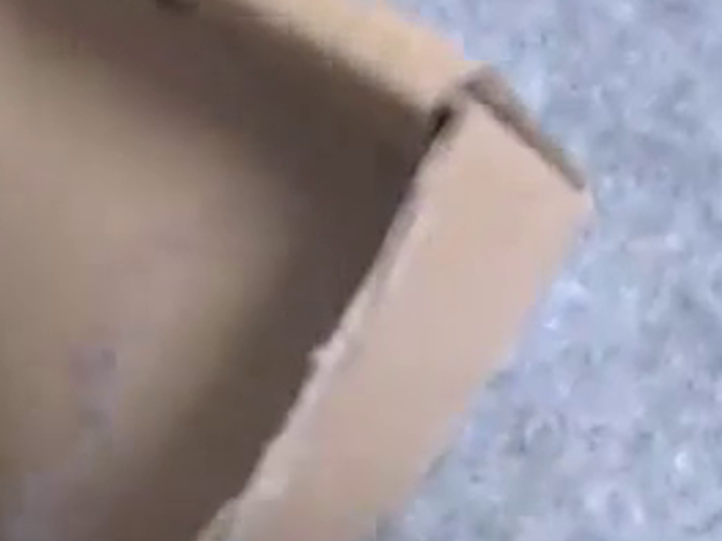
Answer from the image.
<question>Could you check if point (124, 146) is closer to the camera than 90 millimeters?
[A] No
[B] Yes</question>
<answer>[A] No</answer>
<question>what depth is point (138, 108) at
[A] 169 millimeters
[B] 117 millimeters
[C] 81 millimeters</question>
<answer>[A] 169 millimeters</answer>
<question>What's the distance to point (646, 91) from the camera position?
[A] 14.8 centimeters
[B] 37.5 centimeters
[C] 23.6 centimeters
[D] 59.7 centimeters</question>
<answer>[A] 14.8 centimeters</answer>
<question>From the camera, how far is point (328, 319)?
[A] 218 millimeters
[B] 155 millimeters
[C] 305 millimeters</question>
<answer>[B] 155 millimeters</answer>
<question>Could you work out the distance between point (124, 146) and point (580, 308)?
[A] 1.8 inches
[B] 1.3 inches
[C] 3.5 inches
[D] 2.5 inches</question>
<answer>[D] 2.5 inches</answer>
